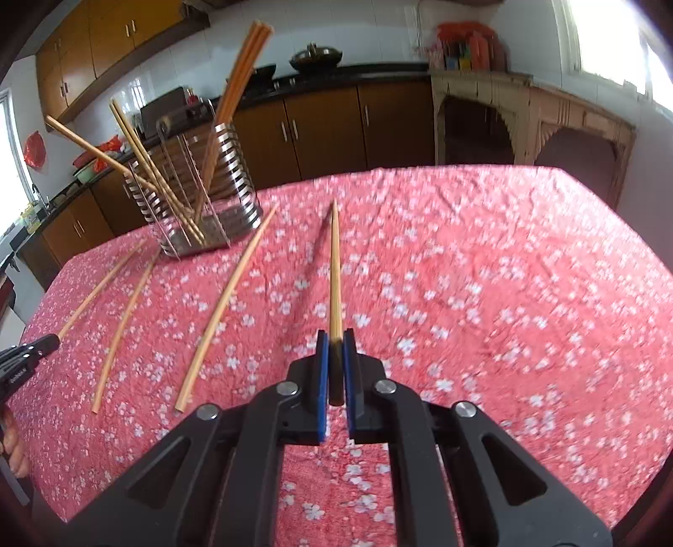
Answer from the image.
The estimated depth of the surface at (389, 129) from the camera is 122.6 cm.
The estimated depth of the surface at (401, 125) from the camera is 120.7 cm.
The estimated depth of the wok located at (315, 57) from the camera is 105.2 cm.
